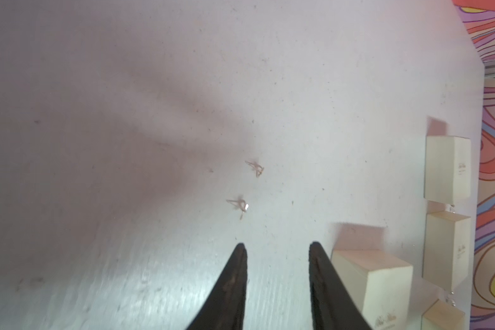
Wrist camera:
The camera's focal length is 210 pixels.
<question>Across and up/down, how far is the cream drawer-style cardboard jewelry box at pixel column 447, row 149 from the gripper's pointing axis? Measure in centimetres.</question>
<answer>Right by 24.7 cm, down by 6.5 cm.</answer>
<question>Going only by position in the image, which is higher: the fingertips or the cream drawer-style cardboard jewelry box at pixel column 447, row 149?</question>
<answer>The cream drawer-style cardboard jewelry box at pixel column 447, row 149.</answer>
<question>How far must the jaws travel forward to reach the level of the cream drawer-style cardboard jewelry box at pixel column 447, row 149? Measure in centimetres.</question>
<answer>About 20.0 cm.</answer>
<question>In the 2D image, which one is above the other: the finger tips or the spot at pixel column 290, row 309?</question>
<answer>The finger tips.</answer>
